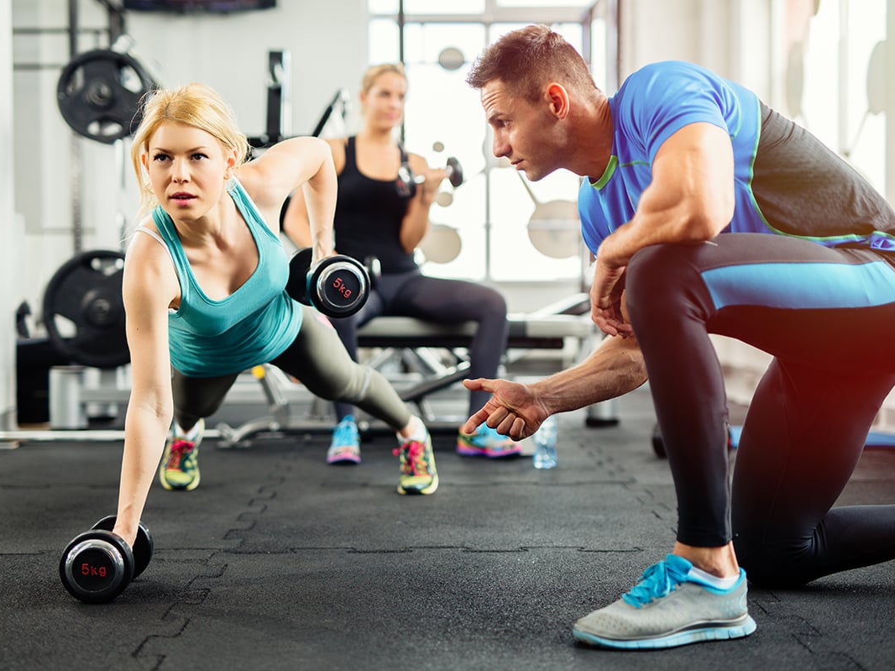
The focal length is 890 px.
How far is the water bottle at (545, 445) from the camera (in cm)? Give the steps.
Endpoints: (549, 416), (548, 469)
True size ~ 17.4 cm
Size in the image = sqrt((549 - 548)**2 + (469 - 416)**2) = 53 px
Distance from the camera = focal length * true size / size in the image = 890 * 17.4 / 53 = 292.2 cm
